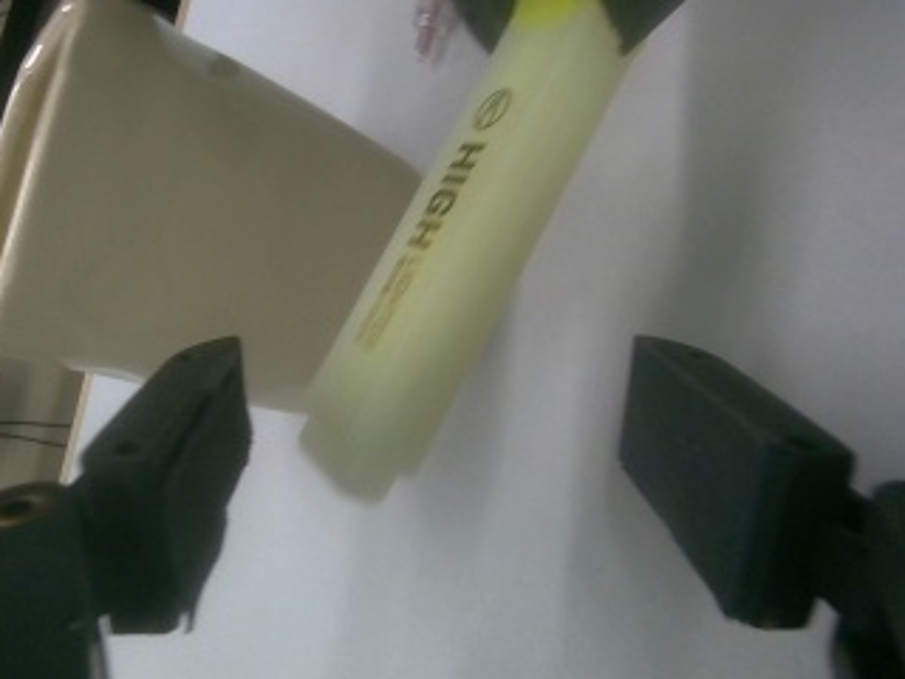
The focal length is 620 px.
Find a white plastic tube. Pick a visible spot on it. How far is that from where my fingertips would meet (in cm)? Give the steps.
Where the fingertips would meet: at (429, 380), depth ≈ 11.4 cm
White plastic tube: at (439, 284), depth ≈ 9.5 cm
Ahead = object depth - fingertip depth = 9.5 - 11.4 = -1.9 cm
Right of the fingertips ≈ 0.0 cm
Down from the fingertips ≈ -1.6 cm
Total distance = √(ahead² + right² + down²) = √((-1.9)² + 0.0² + (-1.6)²) = 2.5 cm
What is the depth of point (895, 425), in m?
0.100
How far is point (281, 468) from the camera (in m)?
0.225
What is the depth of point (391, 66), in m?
0.232
